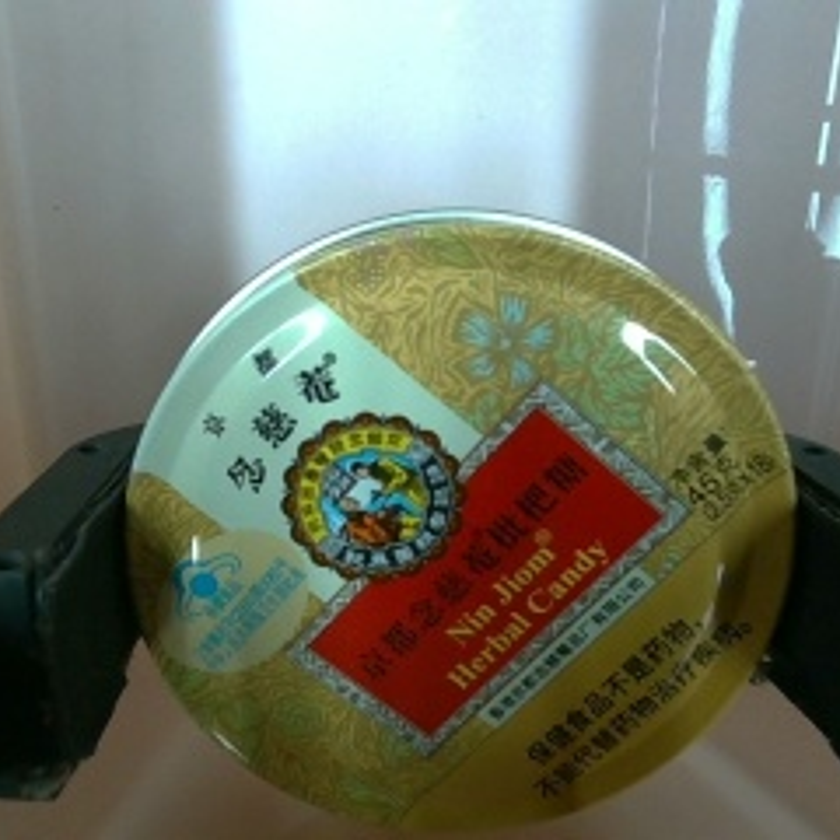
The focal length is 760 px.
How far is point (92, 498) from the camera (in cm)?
6.8
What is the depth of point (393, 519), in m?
0.070
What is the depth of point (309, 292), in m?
0.066
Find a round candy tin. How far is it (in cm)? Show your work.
Pixel: (460, 481)
Opposite edges: (233, 750), (681, 302)
Span in pixels = sqrt((681 - 233)^2 + (750 - 302)^2) = 634 px
Real span ≈ 6.1 cm
Depth = focal length * real span / span in pixels = 760 * 6.1 / 634 = 7.3 cm
